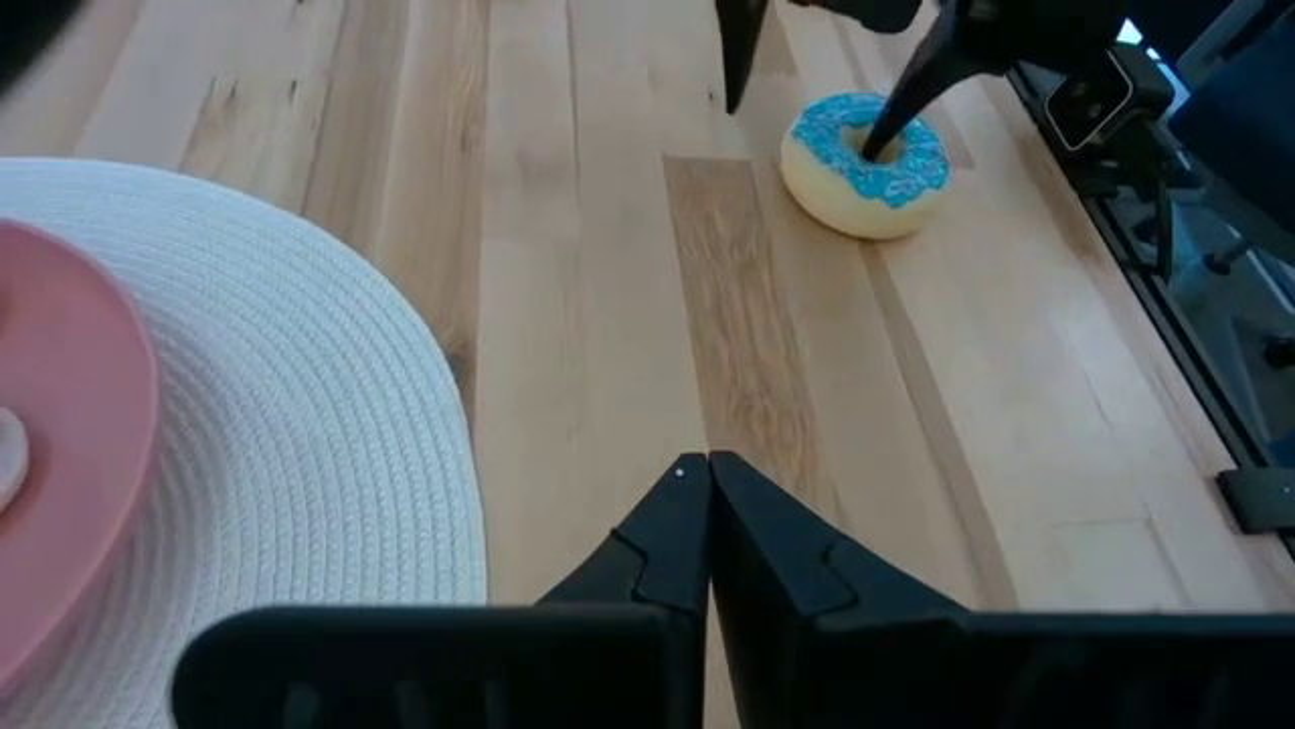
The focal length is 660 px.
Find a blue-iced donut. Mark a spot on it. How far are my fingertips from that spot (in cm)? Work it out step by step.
Where the fingertips would meet: at (712, 486), depth ~ 11.0 cm
Blue-iced donut: at (871, 199), depth ~ 30.2 cm
Forward = object depth - fingertip depth = 30.2 - 11.0 = 19.2 cm
Right of the fingertips ~ 9.1 cm
Down from the fingertips ~ -9.8 cm
Straight-line distance = sqrt(forward**2 + right**2 + down**2) = sqrt(19.2**2 + 9.1**2 + (-9.8)**2) = 23.4 cm
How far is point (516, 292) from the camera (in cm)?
27.5
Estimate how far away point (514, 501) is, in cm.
22.9
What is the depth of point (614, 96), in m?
0.349
